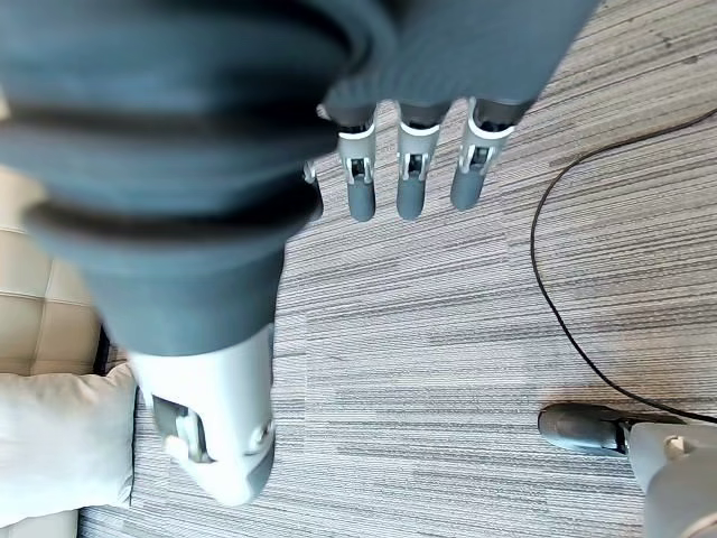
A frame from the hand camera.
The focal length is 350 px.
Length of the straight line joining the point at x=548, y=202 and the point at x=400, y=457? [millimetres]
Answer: around 530 millimetres
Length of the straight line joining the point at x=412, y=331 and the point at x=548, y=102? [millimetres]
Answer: around 481 millimetres
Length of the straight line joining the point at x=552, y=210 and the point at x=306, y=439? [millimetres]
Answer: around 656 millimetres
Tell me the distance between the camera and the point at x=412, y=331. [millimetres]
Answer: around 688 millimetres
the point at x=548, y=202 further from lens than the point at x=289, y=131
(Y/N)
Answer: Y
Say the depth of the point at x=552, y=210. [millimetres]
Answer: around 607 millimetres
